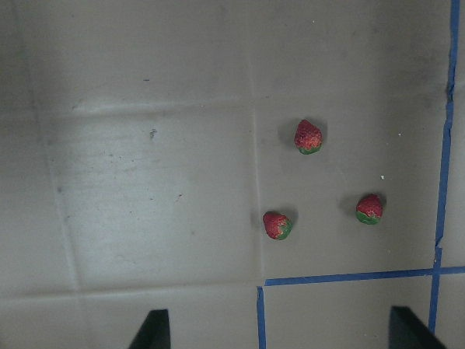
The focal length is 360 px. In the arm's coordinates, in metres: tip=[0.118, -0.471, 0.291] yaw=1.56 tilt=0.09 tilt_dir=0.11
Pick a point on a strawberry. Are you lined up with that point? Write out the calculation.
Strawberry: at (308, 137)
Spot straight below the gripper: (259, 188)
Error right in the picture ~ 0.055 m
Error up in the picture ~ 0.063 m
Picture right, in the arm's axes = (cos(yaw), sin(yaw)) = (cos(1.56), sin(1.56)) = (0.011, 1.000)
Picture up, in the arm's axes = (-sin(yaw), cos(yaw)) = (-1.000, 0.011)
Move = error right * picture right + error up * picture up = 0.055 * (0.011, 1.000) + 0.063 * (-1.000, 0.011) = (-0.062, 0.056) m
Target = tip + move = (0.118, -0.471) + (-0.062, 0.056) = (0.056, -0.415) m
Distance to move = sqrt((-0.062)**2 + 0.056**2) = 0.084 m
Lined up (within 0.02 m)? 0.084 >= 0.02, so no
